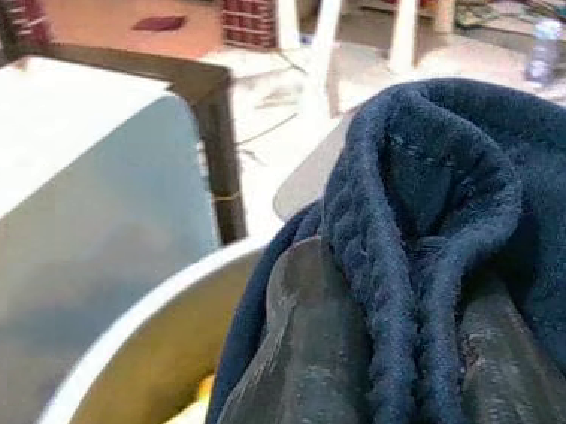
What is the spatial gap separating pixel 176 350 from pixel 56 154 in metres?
0.118

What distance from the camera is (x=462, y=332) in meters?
0.066

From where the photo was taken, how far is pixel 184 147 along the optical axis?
1.350 ft

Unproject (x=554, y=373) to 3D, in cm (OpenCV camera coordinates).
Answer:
(2.9, 1.7, 6.1)

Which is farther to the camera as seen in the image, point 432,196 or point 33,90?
point 33,90

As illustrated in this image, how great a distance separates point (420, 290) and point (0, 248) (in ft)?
0.859

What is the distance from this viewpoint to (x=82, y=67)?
2.982ft

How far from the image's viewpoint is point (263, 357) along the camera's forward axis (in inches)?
2.66

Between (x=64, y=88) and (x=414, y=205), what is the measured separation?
0.859 meters

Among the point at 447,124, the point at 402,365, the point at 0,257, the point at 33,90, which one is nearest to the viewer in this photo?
the point at 402,365

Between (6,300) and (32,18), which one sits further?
(32,18)

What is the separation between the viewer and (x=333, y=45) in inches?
30.80

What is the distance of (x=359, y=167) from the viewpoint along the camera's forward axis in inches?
3.24

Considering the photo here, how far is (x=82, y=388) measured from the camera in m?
0.273

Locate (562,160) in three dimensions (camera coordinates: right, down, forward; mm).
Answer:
(47, -9, 97)

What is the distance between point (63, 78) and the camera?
35.00 inches

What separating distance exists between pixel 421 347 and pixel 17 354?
282mm
